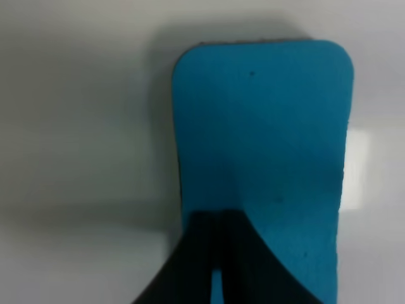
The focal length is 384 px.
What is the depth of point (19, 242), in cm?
12.2
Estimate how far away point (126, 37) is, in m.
0.108
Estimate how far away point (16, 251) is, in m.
0.122
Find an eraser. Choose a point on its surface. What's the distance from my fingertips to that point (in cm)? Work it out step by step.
Where the fingertips would meet: at (211, 248), depth ≈ 12.0 cm
Eraser: at (265, 126), depth ≈ 10.9 cm
Ahead = object depth - fingertip depth = 10.9 - 12.0 = -1.1 cm
Right of the fingertips ≈ 1.5 cm
Down from the fingertips ≈ -3.7 cm
Distance = sqrt(ahead^2 + right^2 + down^2) = sqrt((-1.1)^2 + 1.5^2 + (-3.7)^2) = 4.1 cm
